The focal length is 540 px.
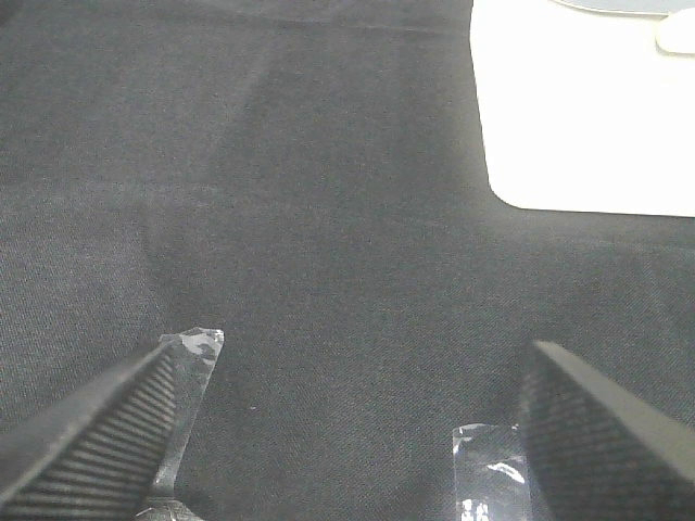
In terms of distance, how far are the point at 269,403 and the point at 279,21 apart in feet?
1.548

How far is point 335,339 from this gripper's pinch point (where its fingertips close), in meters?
0.274

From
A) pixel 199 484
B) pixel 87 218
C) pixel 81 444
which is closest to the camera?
pixel 81 444

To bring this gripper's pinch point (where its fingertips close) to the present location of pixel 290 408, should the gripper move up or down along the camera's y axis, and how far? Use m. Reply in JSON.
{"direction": "down", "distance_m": 0.079}

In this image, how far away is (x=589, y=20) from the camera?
0.655 metres

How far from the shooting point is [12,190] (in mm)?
479

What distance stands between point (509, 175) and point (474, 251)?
0.314 feet

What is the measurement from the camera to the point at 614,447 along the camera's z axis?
0.085 m

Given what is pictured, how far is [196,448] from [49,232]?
0.230m

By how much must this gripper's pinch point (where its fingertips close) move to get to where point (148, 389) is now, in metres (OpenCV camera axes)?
(-0.038, -0.003, -0.017)

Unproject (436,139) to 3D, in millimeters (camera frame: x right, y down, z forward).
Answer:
(85, -99, 525)

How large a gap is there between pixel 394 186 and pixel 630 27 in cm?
38.7

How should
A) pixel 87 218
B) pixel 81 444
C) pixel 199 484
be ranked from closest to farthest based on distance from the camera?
pixel 81 444, pixel 199 484, pixel 87 218

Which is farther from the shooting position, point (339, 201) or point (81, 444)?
point (339, 201)

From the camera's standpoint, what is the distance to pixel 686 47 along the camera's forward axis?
615mm

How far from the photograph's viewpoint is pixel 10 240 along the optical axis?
0.445m

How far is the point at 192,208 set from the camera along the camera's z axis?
46.7cm

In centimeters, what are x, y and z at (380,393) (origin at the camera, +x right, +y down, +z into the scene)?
(2.2, 10.2, 36.6)

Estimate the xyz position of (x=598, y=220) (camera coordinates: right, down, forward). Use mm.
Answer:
(213, -18, 464)

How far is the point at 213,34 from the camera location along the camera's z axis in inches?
24.99

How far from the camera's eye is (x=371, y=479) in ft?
1.091

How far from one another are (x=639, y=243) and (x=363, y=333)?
24.2 cm

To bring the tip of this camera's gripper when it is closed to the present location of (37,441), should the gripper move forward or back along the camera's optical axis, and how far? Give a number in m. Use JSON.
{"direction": "back", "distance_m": 0.042}

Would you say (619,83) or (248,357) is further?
(619,83)

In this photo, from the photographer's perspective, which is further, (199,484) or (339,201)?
(339,201)

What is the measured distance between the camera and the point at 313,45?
622 millimetres

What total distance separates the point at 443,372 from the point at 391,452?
66 millimetres
